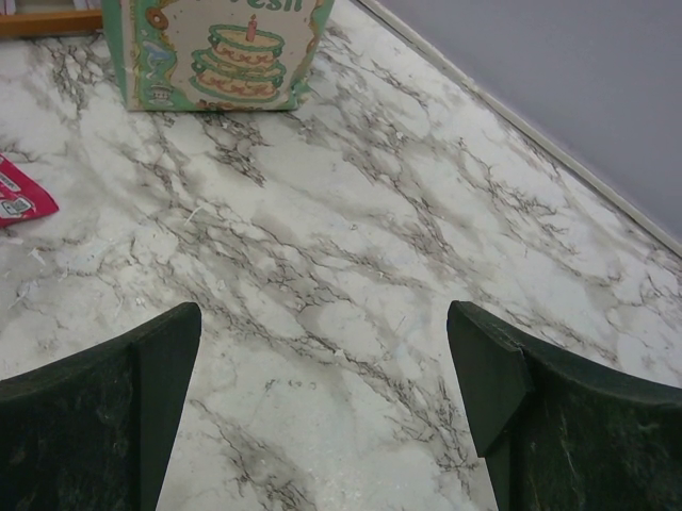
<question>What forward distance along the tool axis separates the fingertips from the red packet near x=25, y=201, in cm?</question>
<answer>19.7 centimeters</answer>
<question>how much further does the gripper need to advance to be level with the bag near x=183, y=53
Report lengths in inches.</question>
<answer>12.3 inches</answer>
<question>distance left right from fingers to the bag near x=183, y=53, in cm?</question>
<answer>Left: 13.6 centimeters</answer>
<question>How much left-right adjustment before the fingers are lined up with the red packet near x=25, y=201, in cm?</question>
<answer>Left: 27.3 centimeters</answer>
